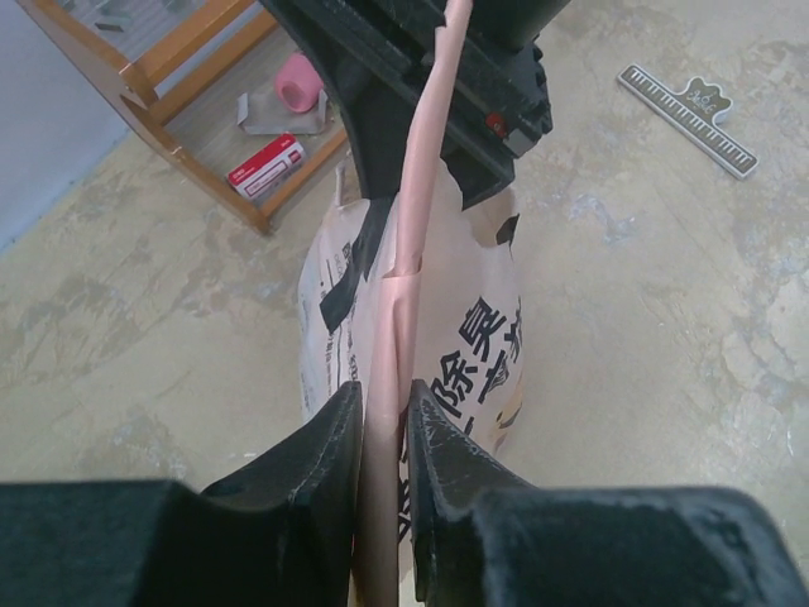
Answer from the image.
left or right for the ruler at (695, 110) right
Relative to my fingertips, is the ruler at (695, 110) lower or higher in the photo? higher
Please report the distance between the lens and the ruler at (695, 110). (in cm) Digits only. 44.0
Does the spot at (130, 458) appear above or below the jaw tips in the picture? below
